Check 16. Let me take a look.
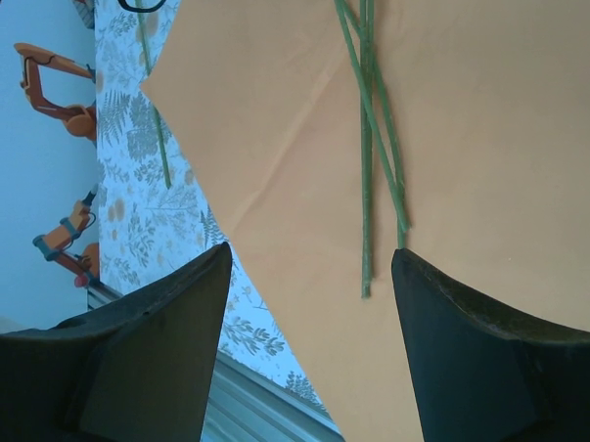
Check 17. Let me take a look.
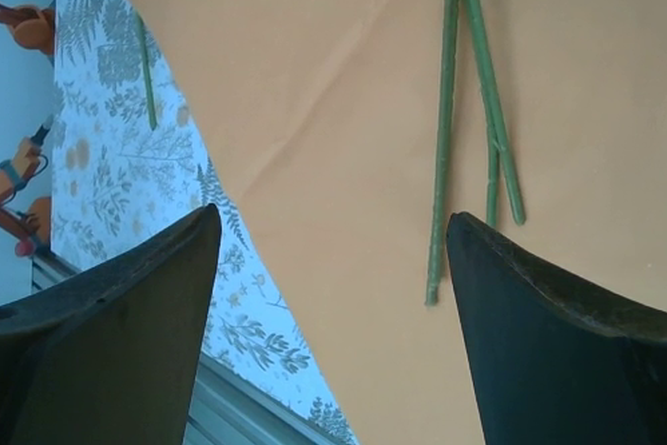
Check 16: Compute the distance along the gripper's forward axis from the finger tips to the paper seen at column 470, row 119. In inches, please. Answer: 5.0 inches.
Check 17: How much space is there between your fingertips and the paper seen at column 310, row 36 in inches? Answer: 9.5 inches.
